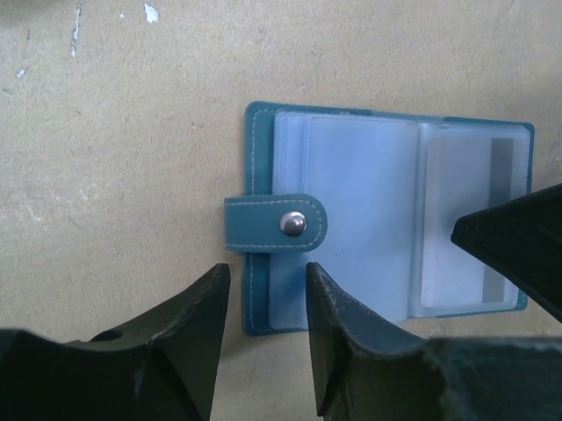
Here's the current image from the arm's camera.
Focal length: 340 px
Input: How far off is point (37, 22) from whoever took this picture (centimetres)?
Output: 12.5 centimetres
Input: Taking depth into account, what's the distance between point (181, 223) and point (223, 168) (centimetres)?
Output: 2.9 centimetres
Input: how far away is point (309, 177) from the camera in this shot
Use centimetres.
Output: 14.6 centimetres
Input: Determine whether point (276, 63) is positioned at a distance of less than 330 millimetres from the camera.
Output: Yes
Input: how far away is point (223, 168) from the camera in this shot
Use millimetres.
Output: 148 millimetres
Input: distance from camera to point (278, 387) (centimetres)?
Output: 16.4 centimetres
